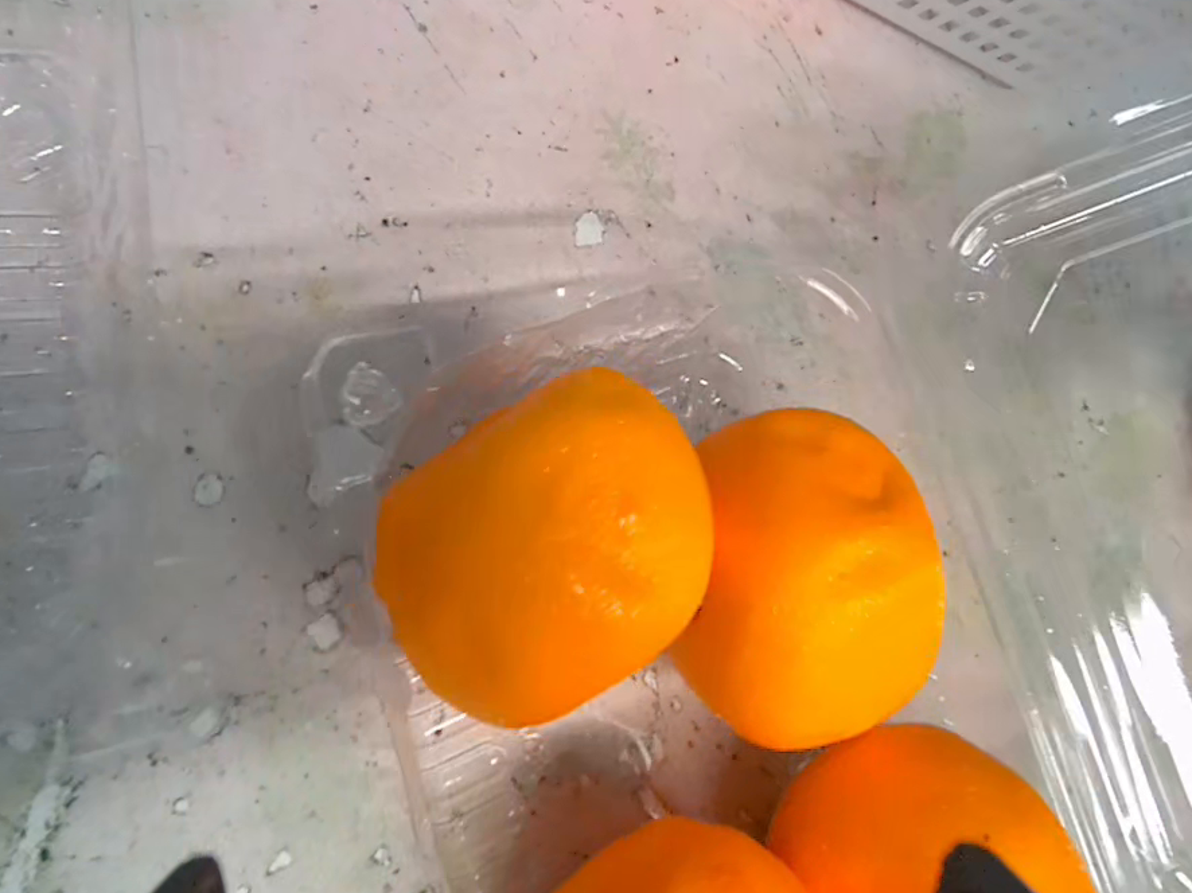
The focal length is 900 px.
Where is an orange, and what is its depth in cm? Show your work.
Pixel: (546, 535)
Edges: (398, 644), (698, 461)
Span in the image = √((698 − 398)² + (644 − 461)²) = 351 px
Physical span ≈ 7.0 cm
Depth = focal length × physical span ÷ span in the image = 900 × 7.0 ÷ 351 = 17.9 cm
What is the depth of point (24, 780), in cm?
18.0
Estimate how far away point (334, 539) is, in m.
0.218
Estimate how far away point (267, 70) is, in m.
0.241
